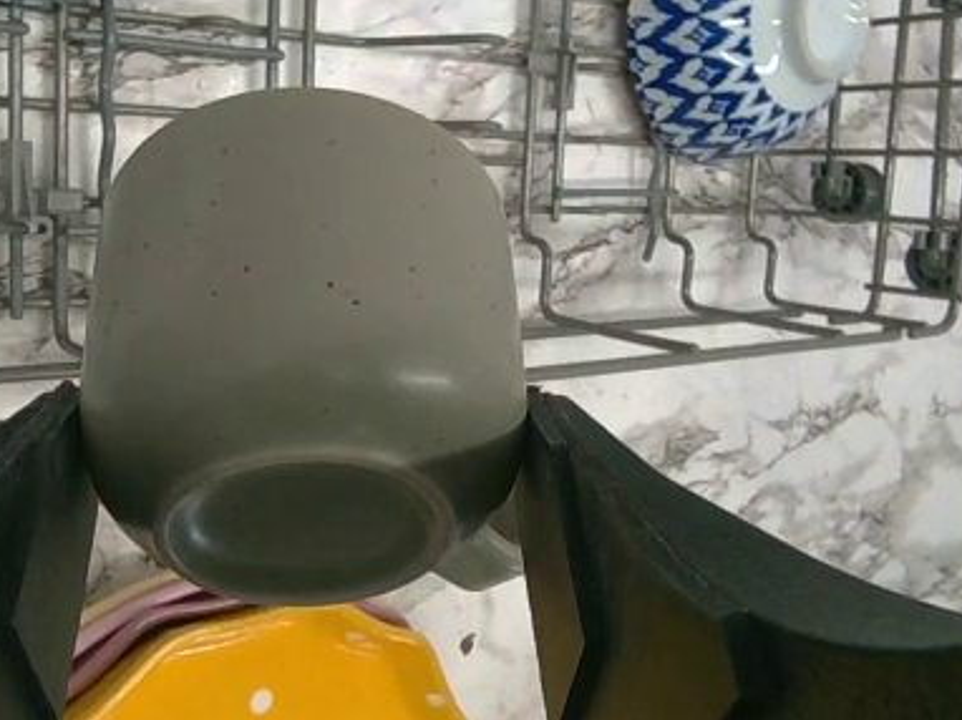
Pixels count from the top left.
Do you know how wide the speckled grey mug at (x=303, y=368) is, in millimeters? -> I'd put it at 57 mm.
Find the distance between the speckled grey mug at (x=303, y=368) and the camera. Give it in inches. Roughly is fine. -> Roughly 5 in from the viewpoint.
